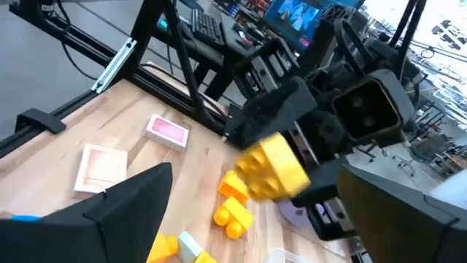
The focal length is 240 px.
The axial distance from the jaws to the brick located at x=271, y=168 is 2.4 centimetres.
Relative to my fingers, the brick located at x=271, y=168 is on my right.
